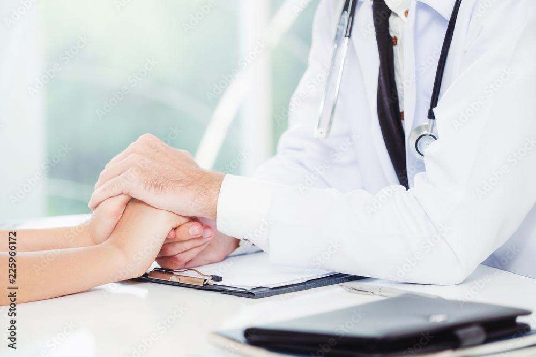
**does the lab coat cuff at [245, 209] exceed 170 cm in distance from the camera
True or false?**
false

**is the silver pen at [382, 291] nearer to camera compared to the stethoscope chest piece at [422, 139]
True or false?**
true

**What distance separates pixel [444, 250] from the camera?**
75.0 cm

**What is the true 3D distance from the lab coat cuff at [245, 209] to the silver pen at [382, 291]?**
20.0 cm

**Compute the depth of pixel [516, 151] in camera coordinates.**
74.1 cm

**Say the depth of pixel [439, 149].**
77.3 cm

